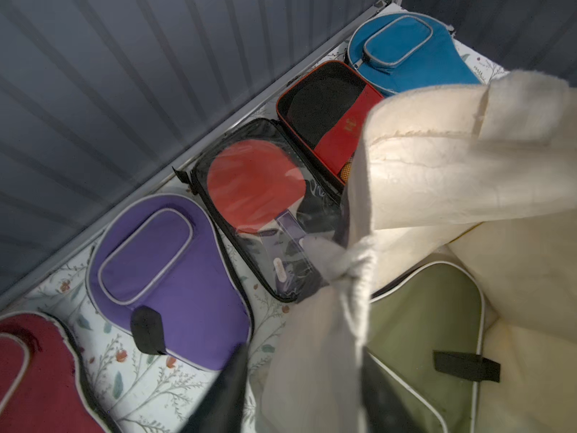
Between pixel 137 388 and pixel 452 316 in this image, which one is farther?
pixel 137 388

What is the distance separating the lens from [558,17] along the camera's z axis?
0.404m

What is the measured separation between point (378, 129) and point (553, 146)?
0.105 metres

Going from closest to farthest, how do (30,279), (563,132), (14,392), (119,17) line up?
1. (563,132)
2. (119,17)
3. (14,392)
4. (30,279)

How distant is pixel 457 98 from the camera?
0.422 feet

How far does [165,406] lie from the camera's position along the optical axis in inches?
13.22

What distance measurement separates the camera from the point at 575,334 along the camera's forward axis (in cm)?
20.3

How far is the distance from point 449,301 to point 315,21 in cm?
52.2

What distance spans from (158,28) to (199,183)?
198mm

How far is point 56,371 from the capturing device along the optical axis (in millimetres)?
322

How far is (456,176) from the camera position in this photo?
15.4 centimetres

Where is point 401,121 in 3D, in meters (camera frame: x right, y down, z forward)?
(0.064, -0.050, 0.134)

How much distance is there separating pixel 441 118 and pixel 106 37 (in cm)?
36.4

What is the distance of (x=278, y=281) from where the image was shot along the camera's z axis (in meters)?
0.350

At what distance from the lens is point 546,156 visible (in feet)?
0.453

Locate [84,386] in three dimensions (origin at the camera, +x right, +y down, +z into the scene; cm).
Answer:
(-26.0, 20.4, 32.1)

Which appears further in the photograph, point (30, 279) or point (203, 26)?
point (30, 279)
